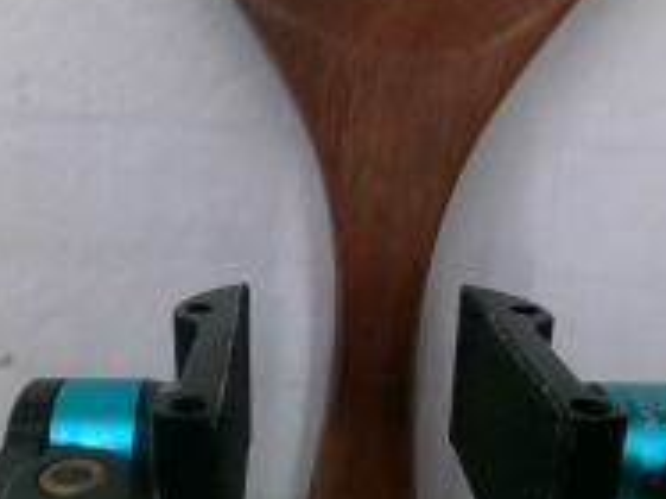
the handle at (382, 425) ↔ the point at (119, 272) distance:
4.7 centimeters
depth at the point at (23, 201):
11.7 centimeters
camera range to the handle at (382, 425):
10.2 centimeters
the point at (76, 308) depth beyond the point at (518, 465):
4.0 centimeters
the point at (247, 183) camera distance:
11.8 centimeters
